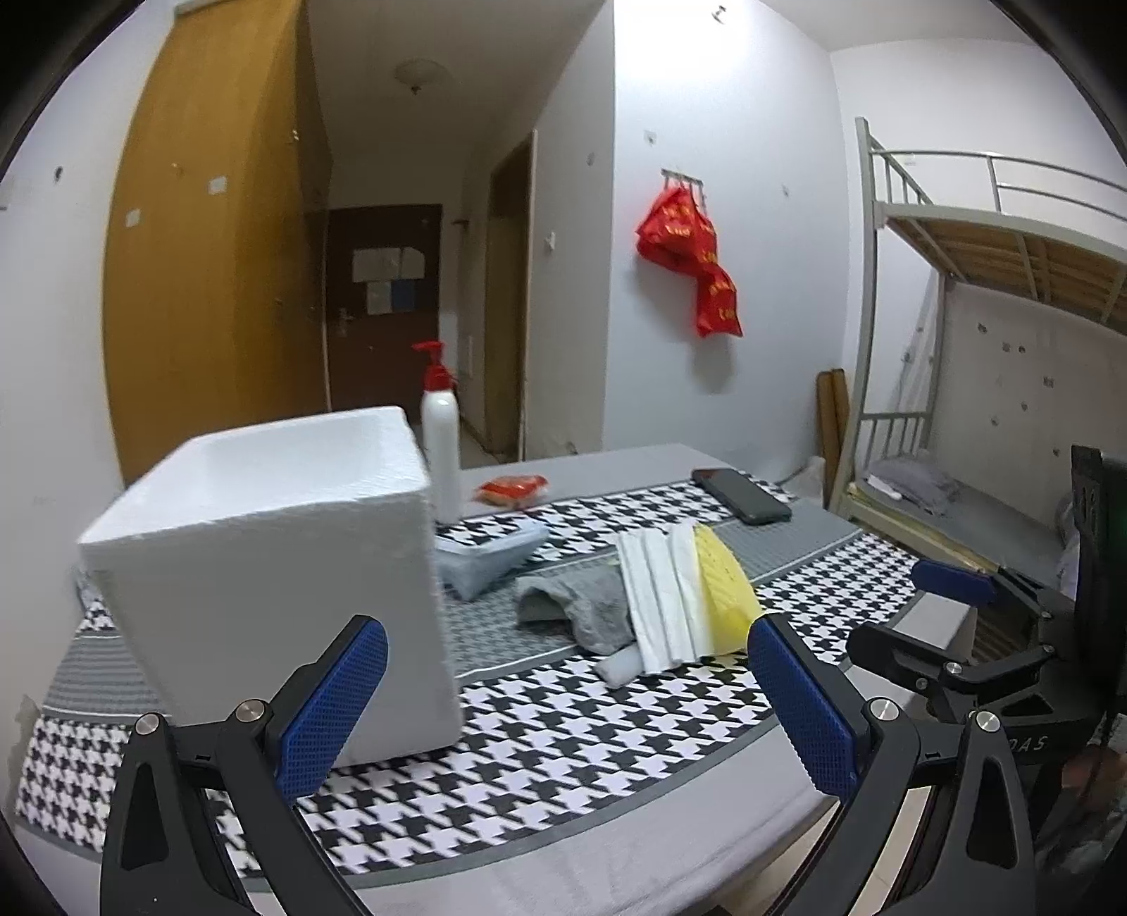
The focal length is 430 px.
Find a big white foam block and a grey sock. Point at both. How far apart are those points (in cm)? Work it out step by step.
Big white foam block: at (240, 554), depth ≈ 13.1 cm
Grey sock: at (589, 596), depth ≈ 31.8 cm
Gap in the image plane ≈ 15.2 cm
Depth gap = 31.8 - 13.1 = 18.7 cm
Straight-line distance = √(gap in the image plane² + depth gap²) = √(15.2² + 18.7²) = 24.1 cm
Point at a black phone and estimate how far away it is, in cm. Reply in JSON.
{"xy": [741, 494], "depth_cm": 55.1}
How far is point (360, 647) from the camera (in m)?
0.09
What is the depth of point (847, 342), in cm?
205.9
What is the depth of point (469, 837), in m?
0.16
